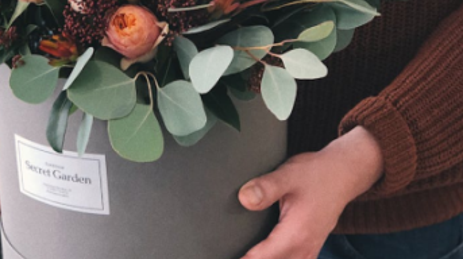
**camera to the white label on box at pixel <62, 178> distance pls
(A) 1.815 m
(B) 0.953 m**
B

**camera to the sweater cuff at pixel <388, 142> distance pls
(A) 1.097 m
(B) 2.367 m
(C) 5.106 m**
A

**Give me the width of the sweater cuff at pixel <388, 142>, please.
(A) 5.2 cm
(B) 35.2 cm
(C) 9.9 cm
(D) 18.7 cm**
C

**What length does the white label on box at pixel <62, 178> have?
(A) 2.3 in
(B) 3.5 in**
B

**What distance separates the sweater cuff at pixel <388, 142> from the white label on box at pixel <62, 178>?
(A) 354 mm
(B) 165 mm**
A

